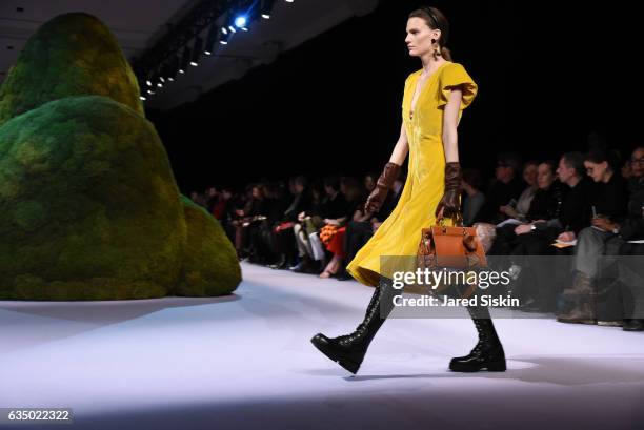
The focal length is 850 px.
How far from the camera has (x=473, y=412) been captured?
2.64m

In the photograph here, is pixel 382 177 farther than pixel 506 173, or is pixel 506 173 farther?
pixel 506 173

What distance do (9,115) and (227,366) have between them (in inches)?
163

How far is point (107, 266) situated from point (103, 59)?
189 centimetres

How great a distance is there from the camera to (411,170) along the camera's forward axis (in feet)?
11.1

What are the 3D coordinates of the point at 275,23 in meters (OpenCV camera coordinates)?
(-0.67, -2.74, 12.13)

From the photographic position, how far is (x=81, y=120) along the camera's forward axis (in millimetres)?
6070

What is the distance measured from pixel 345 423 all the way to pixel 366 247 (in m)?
0.94

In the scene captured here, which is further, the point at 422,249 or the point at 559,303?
the point at 559,303

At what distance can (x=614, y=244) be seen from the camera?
5.05 m

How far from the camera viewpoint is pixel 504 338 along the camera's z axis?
4.52m

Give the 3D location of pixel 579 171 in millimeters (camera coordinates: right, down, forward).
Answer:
(1750, -294, 5766)

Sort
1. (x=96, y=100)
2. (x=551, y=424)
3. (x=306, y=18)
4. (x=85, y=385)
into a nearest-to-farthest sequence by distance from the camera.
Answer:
(x=551, y=424) < (x=85, y=385) < (x=96, y=100) < (x=306, y=18)

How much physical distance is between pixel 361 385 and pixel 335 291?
4.18 m

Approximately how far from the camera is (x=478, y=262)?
3234mm

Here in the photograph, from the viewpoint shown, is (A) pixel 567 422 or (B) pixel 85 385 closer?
(A) pixel 567 422

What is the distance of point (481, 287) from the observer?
10.7 feet

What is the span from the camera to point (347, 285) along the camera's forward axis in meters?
8.01

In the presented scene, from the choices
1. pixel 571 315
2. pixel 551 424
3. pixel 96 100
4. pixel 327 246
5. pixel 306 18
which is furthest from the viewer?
pixel 306 18

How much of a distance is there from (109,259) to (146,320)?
0.93 metres

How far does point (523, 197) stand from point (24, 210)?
3.73 metres

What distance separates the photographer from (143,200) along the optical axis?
19.7 ft

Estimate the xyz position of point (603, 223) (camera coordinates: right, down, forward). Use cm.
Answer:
(171, 5, 514)
